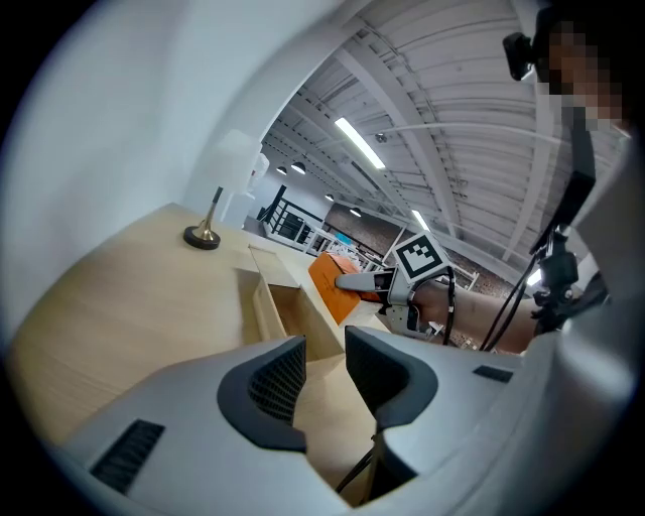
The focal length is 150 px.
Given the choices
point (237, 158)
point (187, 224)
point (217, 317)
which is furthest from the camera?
point (187, 224)

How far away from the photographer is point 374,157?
2.099 m

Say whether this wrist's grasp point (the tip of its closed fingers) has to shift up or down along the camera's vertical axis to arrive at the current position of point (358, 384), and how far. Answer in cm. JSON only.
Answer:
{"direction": "down", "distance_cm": 4.0}

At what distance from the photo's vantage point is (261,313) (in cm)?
30.0

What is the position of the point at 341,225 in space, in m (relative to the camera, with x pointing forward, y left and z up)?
(5.104, -0.588, 1.048)

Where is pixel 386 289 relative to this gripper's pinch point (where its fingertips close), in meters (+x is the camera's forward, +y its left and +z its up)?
(0.127, -0.095, -0.003)

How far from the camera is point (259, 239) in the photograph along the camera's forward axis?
30.82 inches

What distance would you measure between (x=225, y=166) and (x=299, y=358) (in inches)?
19.49

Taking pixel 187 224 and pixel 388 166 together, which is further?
pixel 388 166

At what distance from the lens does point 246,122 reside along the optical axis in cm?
71.3

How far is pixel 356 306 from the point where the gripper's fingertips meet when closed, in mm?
158

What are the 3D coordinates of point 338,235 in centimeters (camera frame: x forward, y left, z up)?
(362.0, -34.1, 49.5)

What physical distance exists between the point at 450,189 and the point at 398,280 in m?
3.545

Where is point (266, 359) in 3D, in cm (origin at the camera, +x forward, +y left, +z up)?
(6.9, 3.1, -5.5)

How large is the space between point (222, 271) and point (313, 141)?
189.58 inches

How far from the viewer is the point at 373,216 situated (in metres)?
4.785

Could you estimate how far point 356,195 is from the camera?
4704 mm

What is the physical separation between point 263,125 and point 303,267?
3.156 feet

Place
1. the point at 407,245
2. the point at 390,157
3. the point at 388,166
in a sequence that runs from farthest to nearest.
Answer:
the point at 388,166, the point at 390,157, the point at 407,245

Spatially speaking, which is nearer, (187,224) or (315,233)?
(187,224)

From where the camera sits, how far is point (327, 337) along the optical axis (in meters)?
0.295

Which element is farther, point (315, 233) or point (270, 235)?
point (270, 235)

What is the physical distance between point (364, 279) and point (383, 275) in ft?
0.111

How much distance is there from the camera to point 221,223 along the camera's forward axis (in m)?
0.675

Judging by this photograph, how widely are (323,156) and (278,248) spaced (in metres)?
4.647

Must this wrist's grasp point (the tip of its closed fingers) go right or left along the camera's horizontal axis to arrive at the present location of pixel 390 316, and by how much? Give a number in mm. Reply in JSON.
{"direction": "right", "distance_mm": 100}

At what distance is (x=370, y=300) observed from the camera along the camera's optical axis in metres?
0.264
